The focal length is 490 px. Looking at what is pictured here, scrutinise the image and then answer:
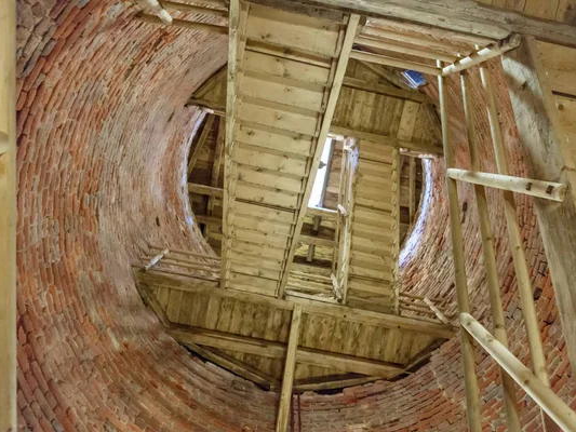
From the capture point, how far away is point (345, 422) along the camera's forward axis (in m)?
5.61

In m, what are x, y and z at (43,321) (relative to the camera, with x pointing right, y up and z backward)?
(-1.90, -0.82, -3.81)

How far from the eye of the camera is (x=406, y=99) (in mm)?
8536

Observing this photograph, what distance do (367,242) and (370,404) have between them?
218 cm

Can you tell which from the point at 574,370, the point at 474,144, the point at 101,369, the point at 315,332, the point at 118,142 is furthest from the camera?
the point at 315,332

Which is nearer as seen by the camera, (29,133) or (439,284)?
(29,133)

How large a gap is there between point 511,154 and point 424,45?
184 cm

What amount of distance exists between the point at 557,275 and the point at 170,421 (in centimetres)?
377

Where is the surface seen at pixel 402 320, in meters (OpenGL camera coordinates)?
(1.50, -1.36, -6.32)

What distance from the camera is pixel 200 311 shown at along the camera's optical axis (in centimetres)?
641

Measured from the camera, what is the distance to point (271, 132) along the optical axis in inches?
176

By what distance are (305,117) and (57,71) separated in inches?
78.3

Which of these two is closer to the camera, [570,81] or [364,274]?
[570,81]

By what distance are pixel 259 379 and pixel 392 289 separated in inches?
85.5

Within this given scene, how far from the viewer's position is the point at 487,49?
3212 millimetres

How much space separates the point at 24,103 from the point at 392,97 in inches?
259

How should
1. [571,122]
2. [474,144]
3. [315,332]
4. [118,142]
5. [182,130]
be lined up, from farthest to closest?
[182,130] → [315,332] → [118,142] → [474,144] → [571,122]

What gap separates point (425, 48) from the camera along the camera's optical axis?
12.8ft

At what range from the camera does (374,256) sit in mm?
6879

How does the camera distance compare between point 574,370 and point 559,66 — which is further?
point 559,66

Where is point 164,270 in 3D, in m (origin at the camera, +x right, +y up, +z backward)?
(-1.63, -0.72, -6.44)

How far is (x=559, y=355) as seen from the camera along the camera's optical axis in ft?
12.3

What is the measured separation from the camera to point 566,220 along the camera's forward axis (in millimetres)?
2312
